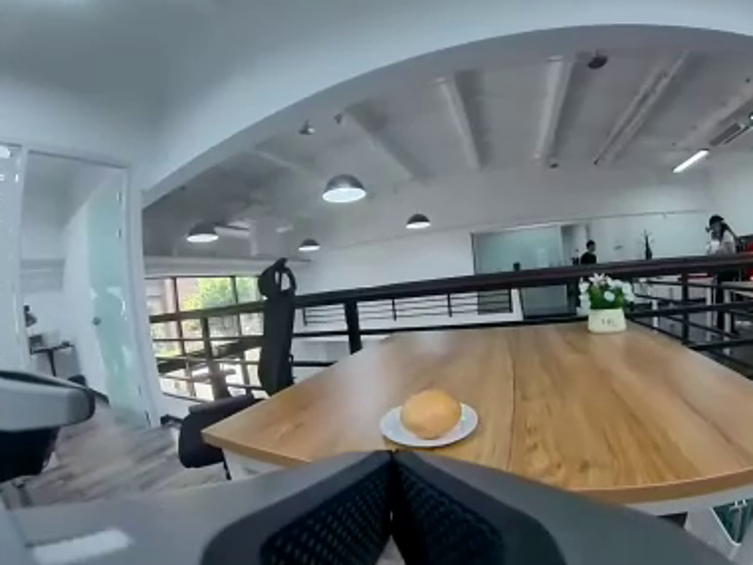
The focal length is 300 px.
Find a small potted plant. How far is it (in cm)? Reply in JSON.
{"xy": [609, 296], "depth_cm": 82.4}
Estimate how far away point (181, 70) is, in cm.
201.4
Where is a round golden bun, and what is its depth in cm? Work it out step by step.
Position in the image: (427, 413)
Edges: (412, 431), (449, 395)
Size in the image = sqrt((449 - 412)^2 + (431 - 395)^2) = 52 px
Actual size ≈ 7.4 cm
Depth = focal length * actual size / size in the image = 300 * 7.4 / 52 = 42.7 cm
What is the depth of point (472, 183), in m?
5.95
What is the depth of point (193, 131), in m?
1.97
